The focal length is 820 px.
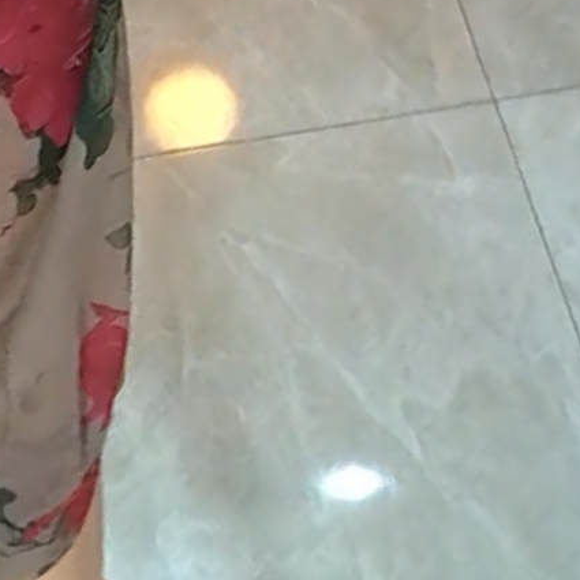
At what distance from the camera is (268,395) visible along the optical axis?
1143mm

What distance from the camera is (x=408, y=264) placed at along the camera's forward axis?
1.210m

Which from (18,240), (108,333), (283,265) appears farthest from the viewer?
(283,265)

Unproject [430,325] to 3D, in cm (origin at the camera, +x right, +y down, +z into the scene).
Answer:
(18.9, 4.5, 118.7)

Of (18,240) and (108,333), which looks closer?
(18,240)

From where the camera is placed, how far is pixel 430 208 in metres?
1.248

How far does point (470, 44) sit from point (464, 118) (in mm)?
135

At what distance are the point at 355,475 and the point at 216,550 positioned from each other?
0.205m

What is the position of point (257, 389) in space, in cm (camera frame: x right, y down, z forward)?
(-5.0, 13.3, 114.5)

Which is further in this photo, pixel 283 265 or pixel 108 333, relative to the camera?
pixel 283 265

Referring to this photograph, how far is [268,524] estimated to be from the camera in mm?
1099

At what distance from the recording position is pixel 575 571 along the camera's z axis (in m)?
1.091

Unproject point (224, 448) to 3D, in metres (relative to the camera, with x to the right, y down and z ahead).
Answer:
(-0.093, 0.209, 1.120)

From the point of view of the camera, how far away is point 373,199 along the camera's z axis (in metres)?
1.236

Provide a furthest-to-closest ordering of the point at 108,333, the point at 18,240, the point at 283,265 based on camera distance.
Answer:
the point at 283,265, the point at 108,333, the point at 18,240

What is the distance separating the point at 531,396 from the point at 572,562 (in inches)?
8.01

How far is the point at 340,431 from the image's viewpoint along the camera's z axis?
113.9 cm

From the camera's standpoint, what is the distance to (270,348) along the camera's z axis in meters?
1.157

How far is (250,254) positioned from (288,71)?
0.326m

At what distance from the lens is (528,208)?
1249 millimetres

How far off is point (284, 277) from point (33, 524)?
93.8 cm

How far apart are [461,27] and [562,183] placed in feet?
0.989
